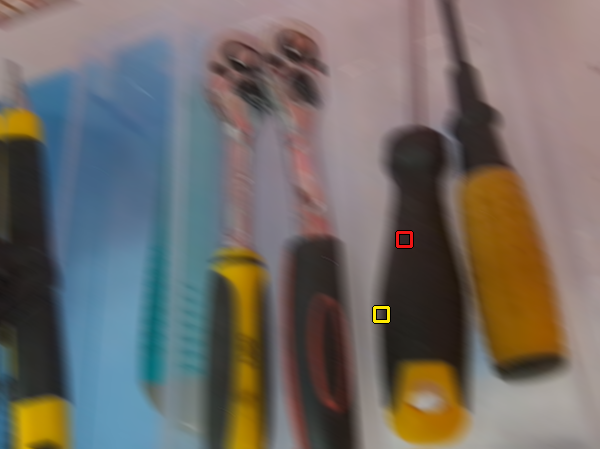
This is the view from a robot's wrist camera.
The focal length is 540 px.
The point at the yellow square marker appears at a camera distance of 15.0 centimeters.
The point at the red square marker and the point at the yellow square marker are 2.1 centimeters apart.
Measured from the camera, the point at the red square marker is 15.3 centimeters away.
